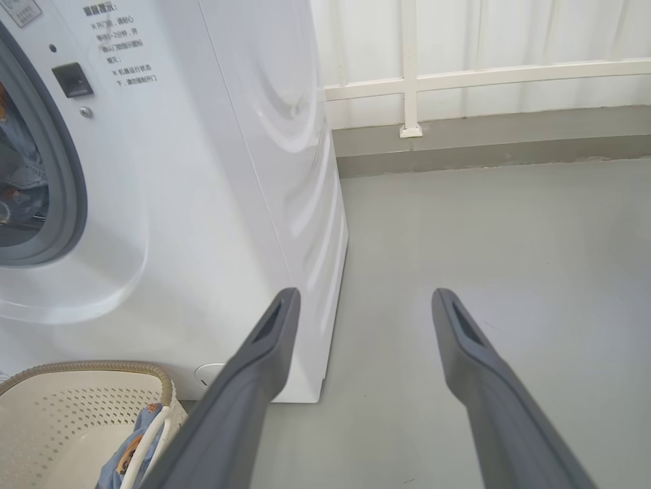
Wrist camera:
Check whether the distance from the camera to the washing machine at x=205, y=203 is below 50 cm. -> yep
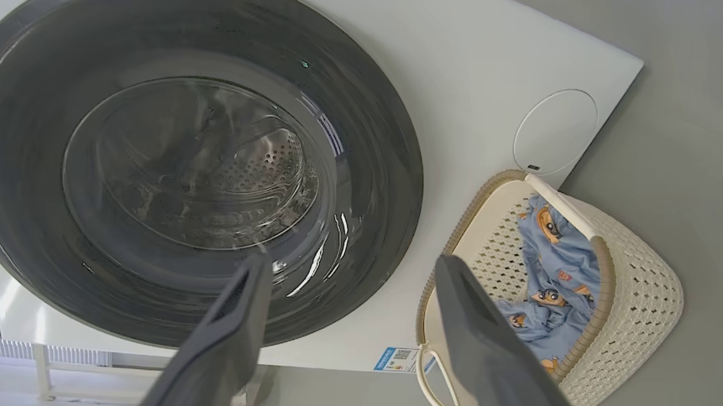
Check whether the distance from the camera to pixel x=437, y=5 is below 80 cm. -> yep
